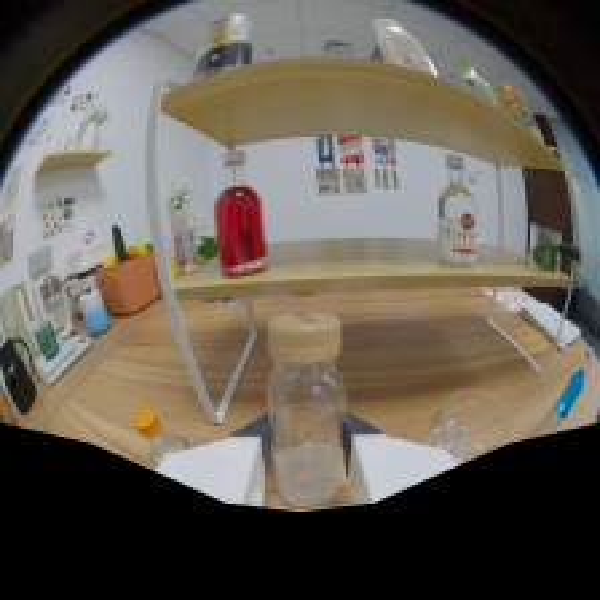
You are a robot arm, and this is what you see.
- depth at the wooden desk located at (403, 362): 0.303 m
- the red label located at (459, 226) observed depth: 0.147 m
- the red bottle located at (242, 226) depth from viewpoint: 0.158 m
- range the red label located at (459, 226) to the wooden desk located at (403, 362): 0.215 m
- closest between the spot at pixel (325, 121) and the spot at pixel (258, 309): the spot at pixel (325, 121)
- the orange pot located at (129, 282) depth estimate: 0.504 m
